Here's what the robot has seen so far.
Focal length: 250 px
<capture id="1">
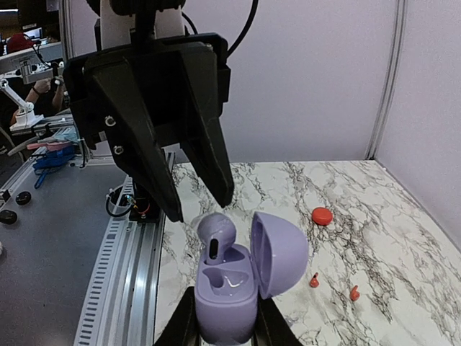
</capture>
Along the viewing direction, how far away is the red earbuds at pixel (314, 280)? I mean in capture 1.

I'd say 0.384 m.

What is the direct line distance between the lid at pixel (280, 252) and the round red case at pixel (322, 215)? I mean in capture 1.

Straight line: 0.498 m.

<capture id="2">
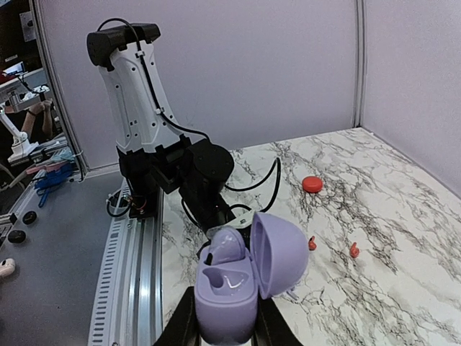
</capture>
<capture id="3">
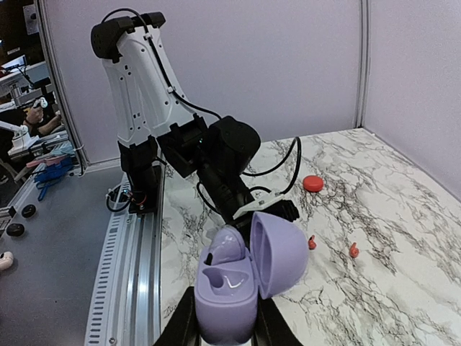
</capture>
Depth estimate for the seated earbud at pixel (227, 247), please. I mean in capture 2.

About 0.091 m from the camera.

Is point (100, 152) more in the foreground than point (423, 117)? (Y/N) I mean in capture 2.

N.

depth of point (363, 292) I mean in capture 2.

That's 0.313 m.

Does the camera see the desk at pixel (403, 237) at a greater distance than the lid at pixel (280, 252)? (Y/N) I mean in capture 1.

Y.

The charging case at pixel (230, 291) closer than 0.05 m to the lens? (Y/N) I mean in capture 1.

N.

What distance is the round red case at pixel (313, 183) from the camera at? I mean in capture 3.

About 0.540 m.

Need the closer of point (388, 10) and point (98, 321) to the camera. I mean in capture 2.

Point (98, 321), I think.

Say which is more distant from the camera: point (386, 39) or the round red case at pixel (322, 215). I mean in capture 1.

Point (386, 39).

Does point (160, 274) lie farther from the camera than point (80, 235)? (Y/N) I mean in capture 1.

N.

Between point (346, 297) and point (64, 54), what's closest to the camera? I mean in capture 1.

Closer: point (346, 297)

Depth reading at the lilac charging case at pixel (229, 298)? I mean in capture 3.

It's 0.065 m away.

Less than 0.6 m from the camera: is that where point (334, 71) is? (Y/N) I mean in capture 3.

N.

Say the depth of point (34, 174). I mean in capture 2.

0.765 m from the camera.

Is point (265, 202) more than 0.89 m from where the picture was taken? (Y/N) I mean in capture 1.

N.

